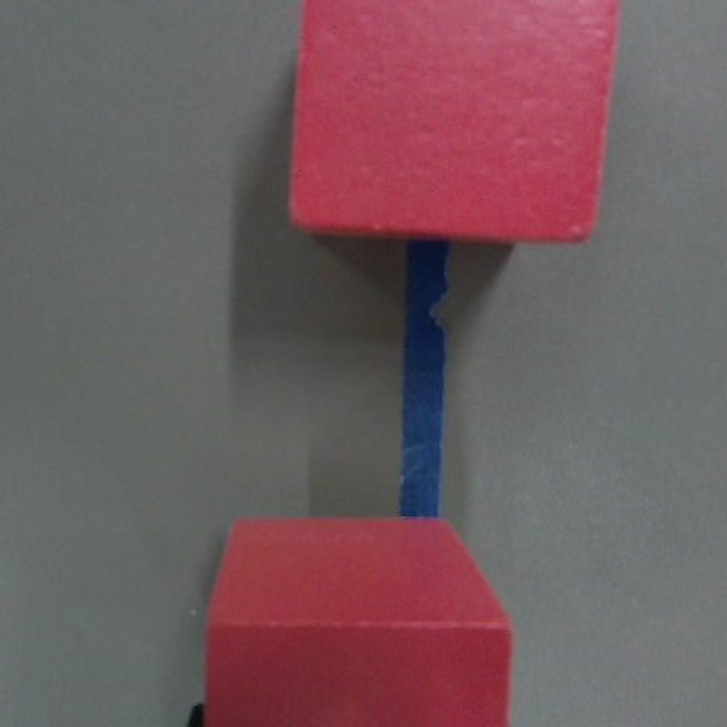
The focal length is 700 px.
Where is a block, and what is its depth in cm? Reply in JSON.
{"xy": [349, 621], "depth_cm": 11.4}
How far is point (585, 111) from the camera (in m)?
0.11
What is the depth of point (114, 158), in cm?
17.1
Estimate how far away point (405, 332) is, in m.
0.17
